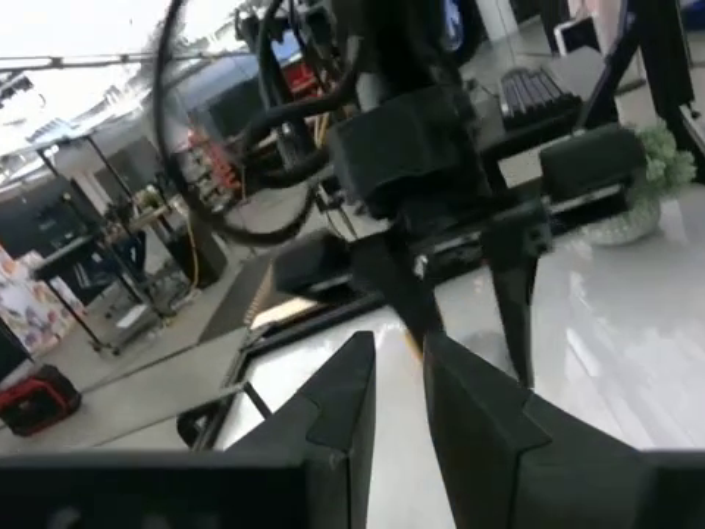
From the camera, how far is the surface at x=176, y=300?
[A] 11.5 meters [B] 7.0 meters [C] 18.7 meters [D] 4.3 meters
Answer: D
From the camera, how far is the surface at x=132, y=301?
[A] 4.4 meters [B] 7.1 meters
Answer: A
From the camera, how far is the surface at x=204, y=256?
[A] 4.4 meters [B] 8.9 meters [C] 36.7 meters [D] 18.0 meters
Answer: A
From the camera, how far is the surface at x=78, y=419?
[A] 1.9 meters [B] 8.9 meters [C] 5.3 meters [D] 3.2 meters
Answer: D
